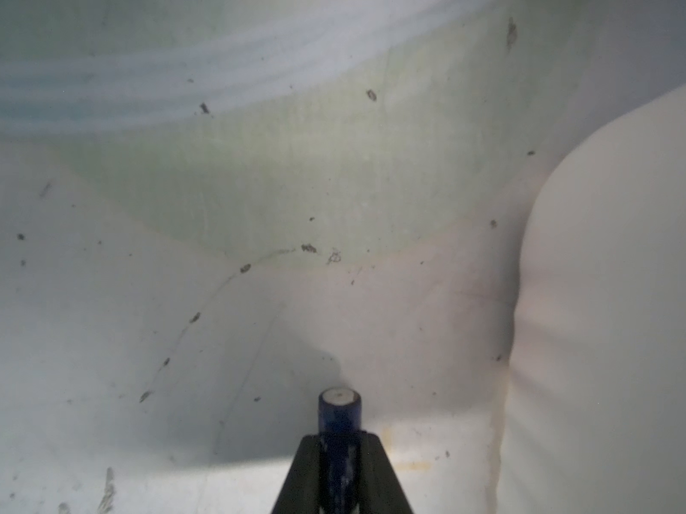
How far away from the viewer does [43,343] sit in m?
0.09

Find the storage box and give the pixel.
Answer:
(649, 312)

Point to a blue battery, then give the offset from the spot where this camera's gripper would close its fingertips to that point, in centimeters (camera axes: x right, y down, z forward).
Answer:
(339, 411), offset (0.0, -1.2, -1.0)

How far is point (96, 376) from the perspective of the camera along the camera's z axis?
0.295ft

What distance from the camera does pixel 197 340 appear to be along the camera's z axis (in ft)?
0.30

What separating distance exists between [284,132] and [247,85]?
1.6 centimetres

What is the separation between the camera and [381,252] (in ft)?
0.31

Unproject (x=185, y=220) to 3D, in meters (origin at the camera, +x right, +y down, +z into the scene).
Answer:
(-0.048, -0.010, 0.089)

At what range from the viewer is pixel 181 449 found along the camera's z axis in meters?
0.09

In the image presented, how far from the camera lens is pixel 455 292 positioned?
97 millimetres

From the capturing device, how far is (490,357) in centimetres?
10.1

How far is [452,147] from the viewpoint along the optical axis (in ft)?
0.31

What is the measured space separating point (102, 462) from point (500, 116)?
6.63 inches

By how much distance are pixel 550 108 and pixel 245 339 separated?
0.394ft

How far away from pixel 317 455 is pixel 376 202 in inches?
2.84

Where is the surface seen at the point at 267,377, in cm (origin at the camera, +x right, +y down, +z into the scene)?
(-2.5, 3.8, 9.5)
